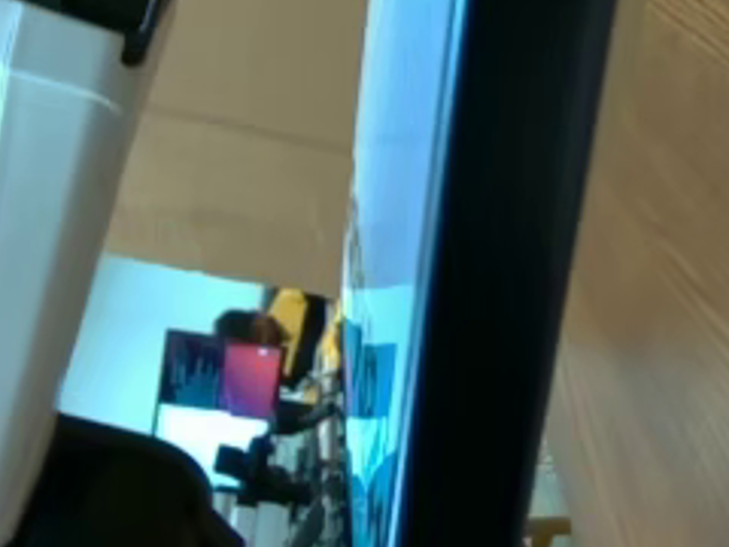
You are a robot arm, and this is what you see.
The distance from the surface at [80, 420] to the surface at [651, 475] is 43.1 centimetres.
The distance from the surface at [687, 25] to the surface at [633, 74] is 11.1 centimetres.
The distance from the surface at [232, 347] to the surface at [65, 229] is 315.2 centimetres.
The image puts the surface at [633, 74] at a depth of 83.1 centimetres.
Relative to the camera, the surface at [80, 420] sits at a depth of 37.0 centimetres.
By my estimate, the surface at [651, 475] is 67.0 centimetres from the camera.
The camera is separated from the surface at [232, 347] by 338.3 centimetres.
